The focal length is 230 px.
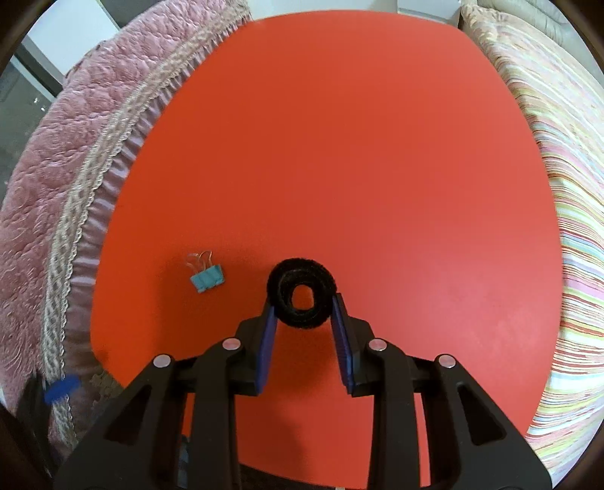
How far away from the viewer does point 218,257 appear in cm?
18.5

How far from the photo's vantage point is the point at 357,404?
0.435 feet

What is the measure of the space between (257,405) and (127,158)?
0.378 meters

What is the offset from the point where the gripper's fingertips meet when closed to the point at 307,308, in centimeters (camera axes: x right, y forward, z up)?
(0.3, 3.0, -0.8)

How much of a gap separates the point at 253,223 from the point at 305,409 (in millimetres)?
151

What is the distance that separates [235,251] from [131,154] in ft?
0.923

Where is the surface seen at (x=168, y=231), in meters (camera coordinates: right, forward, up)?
(-0.133, 0.205, 0.013)

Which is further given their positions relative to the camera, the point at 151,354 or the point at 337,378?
the point at 151,354

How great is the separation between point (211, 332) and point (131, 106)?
0.346 m

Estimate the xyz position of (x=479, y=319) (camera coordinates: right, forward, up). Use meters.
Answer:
(0.134, 0.130, -0.056)

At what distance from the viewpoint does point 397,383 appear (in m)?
0.057

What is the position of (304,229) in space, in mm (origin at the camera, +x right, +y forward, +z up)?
(2, 177, 12)

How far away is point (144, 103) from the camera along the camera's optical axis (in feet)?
0.835

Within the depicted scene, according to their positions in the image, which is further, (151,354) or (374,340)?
(151,354)

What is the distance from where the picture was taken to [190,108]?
0.261 meters

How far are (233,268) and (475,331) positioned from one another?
7.72 inches

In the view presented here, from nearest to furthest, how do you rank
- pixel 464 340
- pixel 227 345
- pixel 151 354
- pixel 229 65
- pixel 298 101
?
pixel 227 345 → pixel 464 340 → pixel 151 354 → pixel 298 101 → pixel 229 65

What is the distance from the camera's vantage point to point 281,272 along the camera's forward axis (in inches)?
4.84

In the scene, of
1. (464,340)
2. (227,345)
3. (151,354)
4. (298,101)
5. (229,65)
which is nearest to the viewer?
(227,345)

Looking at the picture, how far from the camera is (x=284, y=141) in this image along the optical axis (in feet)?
0.672

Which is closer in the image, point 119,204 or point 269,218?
point 269,218

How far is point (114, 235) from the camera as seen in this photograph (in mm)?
226

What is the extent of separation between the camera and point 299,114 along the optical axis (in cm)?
21.2

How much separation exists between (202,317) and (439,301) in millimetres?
184

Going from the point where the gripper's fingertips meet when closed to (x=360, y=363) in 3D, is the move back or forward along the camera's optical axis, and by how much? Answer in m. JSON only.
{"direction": "back", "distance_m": 0.058}

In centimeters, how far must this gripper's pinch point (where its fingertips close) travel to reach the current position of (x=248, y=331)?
4.5

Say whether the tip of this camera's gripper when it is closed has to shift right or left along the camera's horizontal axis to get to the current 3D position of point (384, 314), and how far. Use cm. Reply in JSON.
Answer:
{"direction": "right", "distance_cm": 5.6}
